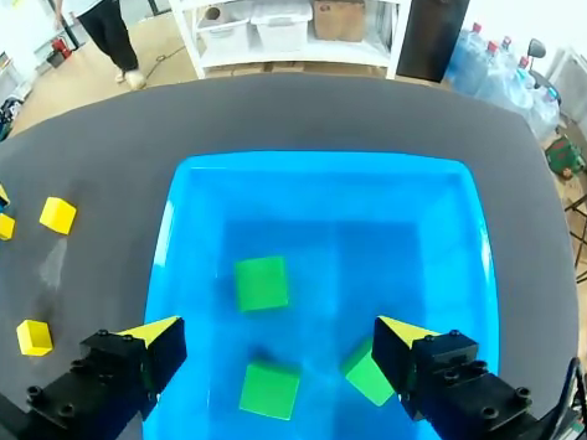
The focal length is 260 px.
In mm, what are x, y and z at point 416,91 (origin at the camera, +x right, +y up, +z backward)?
(142, 150, -253)

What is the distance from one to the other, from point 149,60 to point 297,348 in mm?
2296

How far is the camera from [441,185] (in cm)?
13.3

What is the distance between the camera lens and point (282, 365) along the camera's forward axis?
0.491 feet

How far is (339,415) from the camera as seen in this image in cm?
13.7

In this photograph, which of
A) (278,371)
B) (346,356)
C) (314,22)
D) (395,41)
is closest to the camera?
(278,371)

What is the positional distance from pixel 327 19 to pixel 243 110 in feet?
4.200

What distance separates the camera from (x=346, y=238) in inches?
7.21

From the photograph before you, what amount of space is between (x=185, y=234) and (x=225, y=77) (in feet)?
0.749

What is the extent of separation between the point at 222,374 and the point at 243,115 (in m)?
0.230

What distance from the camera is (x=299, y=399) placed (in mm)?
143

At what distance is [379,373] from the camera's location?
0.120m

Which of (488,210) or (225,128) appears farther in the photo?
(225,128)

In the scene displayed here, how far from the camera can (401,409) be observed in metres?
0.134

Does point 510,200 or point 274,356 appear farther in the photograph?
point 510,200

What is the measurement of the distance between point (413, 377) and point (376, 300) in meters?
0.094

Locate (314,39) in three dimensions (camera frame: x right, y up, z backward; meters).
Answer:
(0.121, 1.025, -1.222)

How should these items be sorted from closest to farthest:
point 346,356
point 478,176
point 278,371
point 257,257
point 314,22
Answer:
point 278,371 < point 346,356 < point 257,257 < point 478,176 < point 314,22

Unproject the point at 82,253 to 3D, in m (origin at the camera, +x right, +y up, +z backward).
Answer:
(-0.210, -0.031, -0.198)

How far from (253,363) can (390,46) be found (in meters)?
1.559

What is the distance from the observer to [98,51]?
196.0cm

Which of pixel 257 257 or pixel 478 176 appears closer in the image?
pixel 257 257

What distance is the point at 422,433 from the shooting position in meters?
0.121
